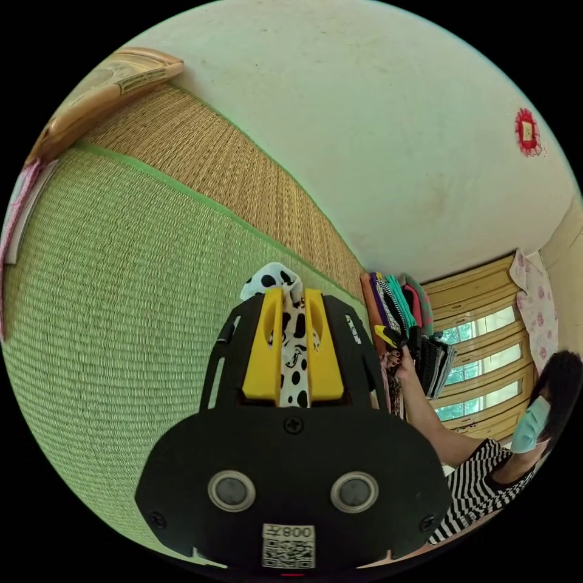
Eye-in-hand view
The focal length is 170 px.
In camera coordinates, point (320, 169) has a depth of 0.50m.
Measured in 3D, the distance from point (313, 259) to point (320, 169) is 0.34m.
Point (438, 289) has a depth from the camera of 1.55m.
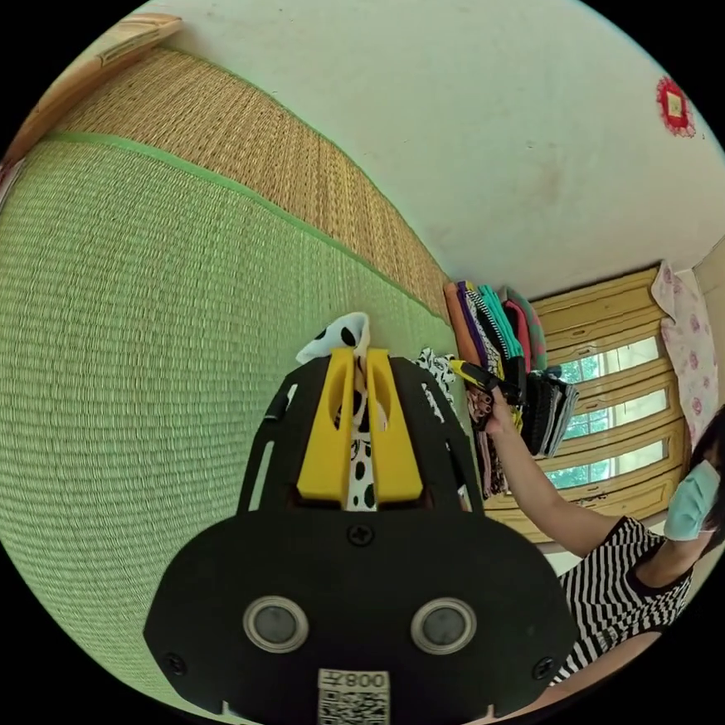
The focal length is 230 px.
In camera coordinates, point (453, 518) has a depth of 0.05m.
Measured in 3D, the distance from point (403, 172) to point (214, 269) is 0.63m.
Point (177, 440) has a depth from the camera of 0.14m.
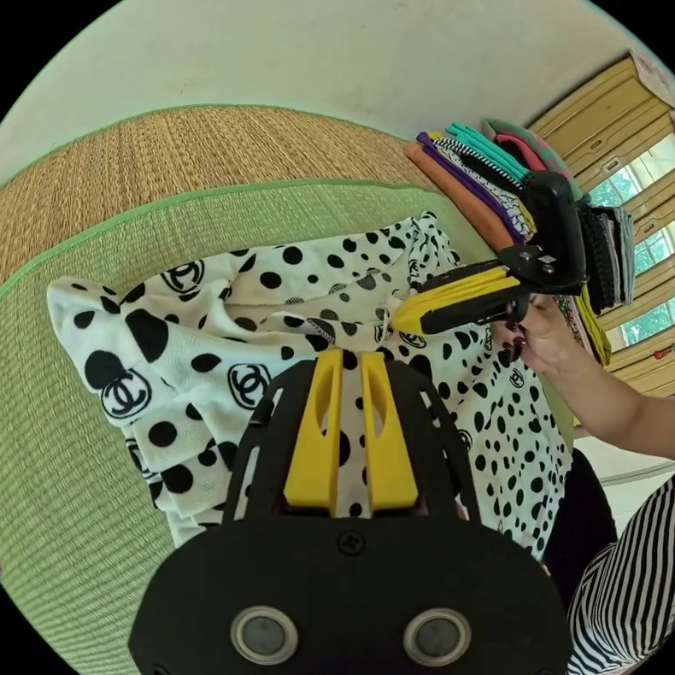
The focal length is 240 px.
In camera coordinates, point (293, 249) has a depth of 0.27m.
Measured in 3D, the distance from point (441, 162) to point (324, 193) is 0.52m.
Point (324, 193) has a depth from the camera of 0.36m.
